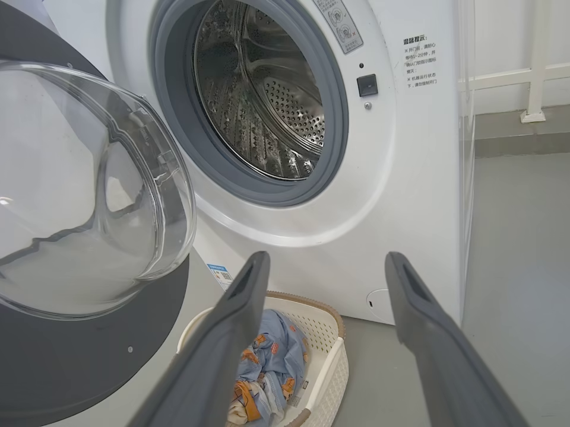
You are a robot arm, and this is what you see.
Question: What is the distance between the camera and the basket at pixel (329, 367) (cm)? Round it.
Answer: Depth: 37 cm.

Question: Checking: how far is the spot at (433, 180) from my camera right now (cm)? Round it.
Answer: Roughly 31 cm from the viewpoint.

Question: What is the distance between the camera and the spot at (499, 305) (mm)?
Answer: 480 mm.

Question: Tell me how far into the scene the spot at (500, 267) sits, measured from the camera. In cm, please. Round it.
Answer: The camera is 54 cm from the spot at (500, 267).

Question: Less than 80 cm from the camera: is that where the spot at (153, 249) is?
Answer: yes

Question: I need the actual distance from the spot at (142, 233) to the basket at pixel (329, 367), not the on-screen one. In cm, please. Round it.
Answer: approx 28 cm

